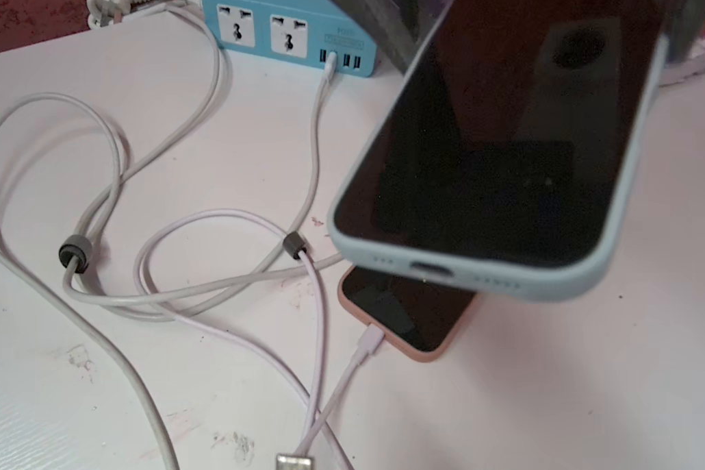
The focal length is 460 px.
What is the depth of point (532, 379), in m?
0.273
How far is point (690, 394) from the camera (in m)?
0.270
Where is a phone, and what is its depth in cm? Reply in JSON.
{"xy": [482, 197], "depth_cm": 12.0}
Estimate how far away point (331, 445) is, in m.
0.252
